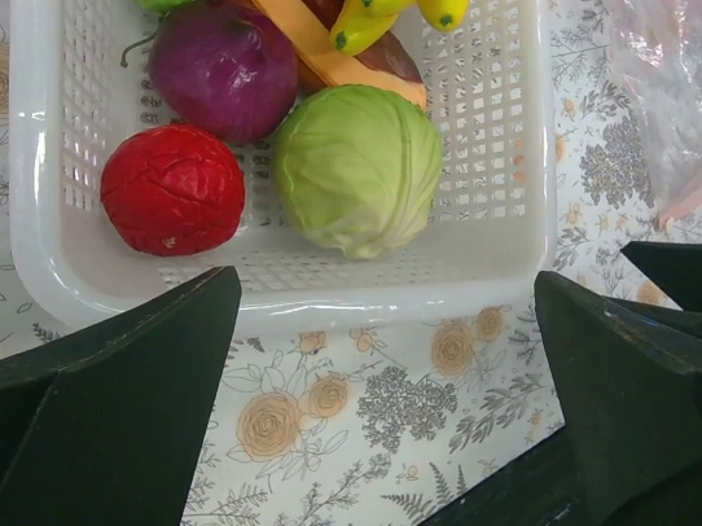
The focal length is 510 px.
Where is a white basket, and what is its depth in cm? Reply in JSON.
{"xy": [482, 250], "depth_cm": 31.5}
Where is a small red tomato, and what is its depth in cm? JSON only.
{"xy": [171, 182], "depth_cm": 22.2}
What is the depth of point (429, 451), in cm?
37.0
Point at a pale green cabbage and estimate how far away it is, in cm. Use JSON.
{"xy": [358, 156], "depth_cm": 25.4}
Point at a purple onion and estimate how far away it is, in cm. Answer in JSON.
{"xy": [223, 65], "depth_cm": 24.5}
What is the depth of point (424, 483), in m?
0.365
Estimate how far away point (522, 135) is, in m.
0.311
